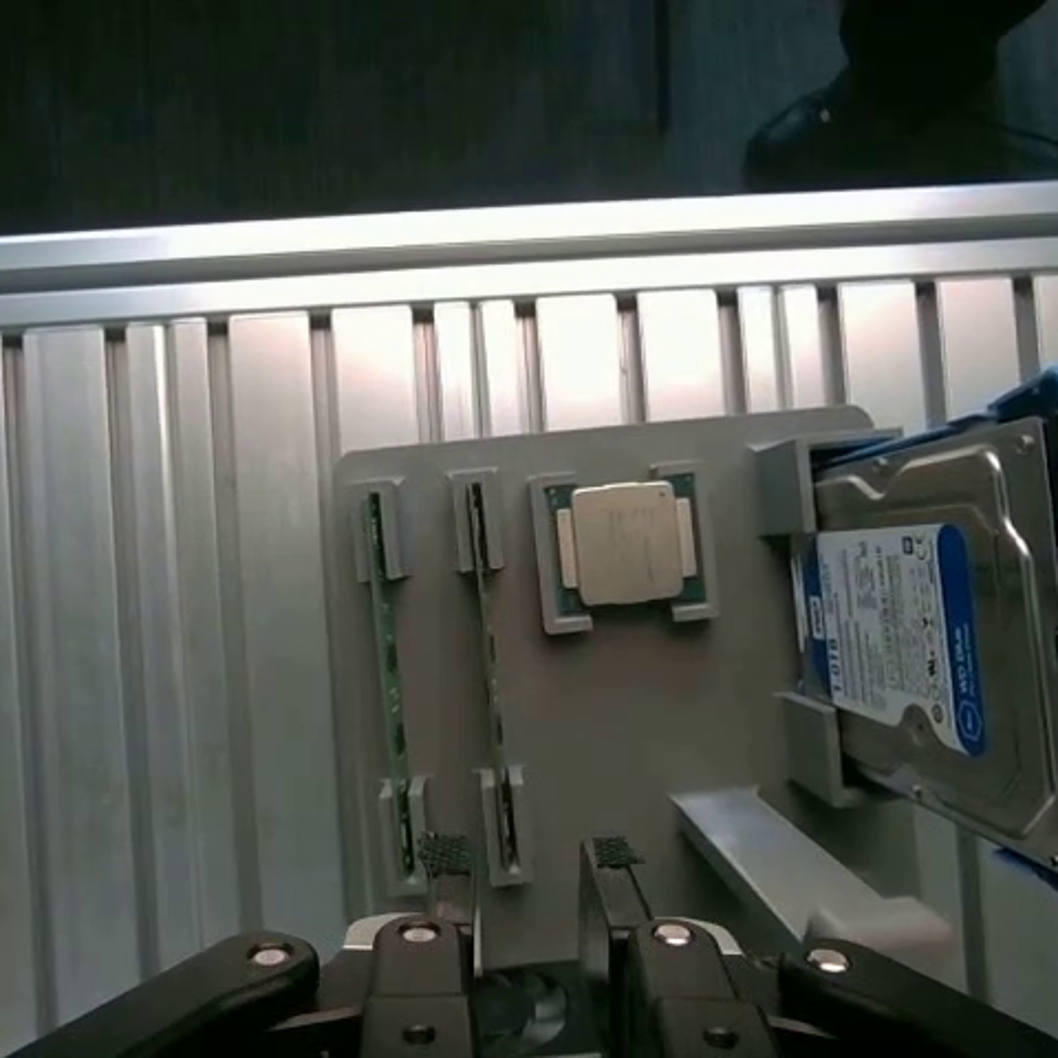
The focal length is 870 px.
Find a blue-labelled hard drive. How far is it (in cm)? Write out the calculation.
Position in the image: (929, 651)
Edges: (977, 414), (996, 844)
Apparent size = sqrt((996 - 977)^2 + (844 - 414)^2) = 430 px
Physical size ≈ 10.5 cm
Depth = focal length * physical size / apparent size = 870 * 10.5 / 430 = 21.2 cm
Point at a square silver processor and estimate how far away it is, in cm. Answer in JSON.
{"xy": [627, 541], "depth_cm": 31.5}
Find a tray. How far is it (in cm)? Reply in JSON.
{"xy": [642, 728], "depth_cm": 32.6}
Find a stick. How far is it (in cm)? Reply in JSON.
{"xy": [488, 662], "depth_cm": 32.0}
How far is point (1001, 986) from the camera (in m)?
0.336
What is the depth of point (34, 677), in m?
0.329
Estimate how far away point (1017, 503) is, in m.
0.193
